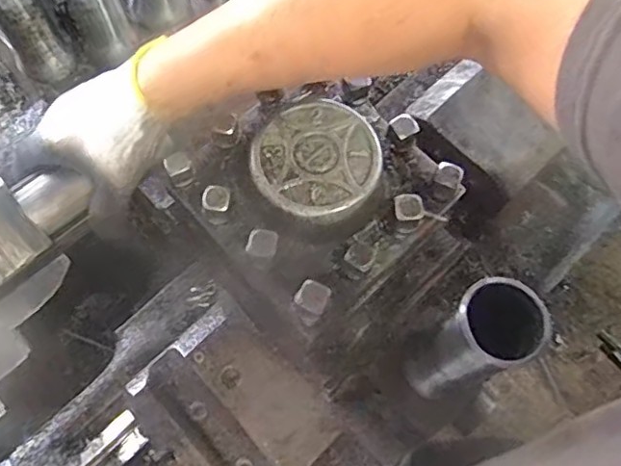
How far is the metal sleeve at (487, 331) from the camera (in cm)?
42.4
